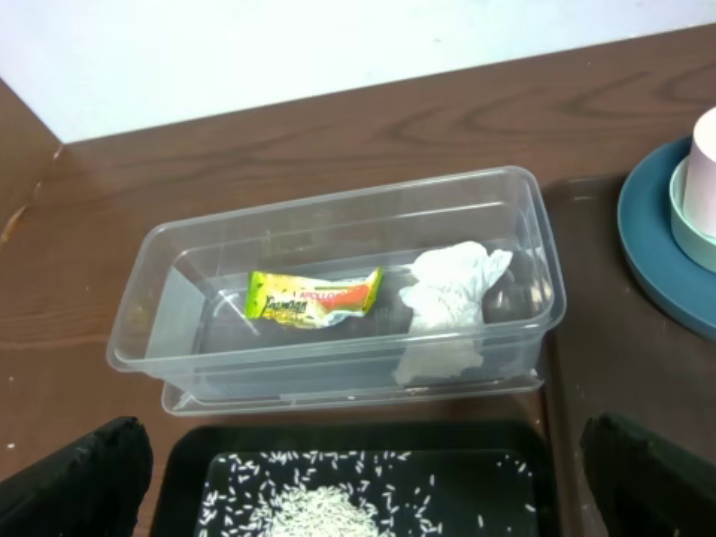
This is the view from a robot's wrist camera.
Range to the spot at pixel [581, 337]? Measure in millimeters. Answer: 369 millimeters
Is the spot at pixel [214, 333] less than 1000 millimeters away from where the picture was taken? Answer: yes
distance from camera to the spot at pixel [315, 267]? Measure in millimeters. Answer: 448 millimeters
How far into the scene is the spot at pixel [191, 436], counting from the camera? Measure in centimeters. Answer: 38.3 centimeters
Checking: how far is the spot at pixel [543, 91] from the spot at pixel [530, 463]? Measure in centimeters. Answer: 40.5 centimeters
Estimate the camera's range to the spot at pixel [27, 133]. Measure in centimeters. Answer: 68.4 centimeters
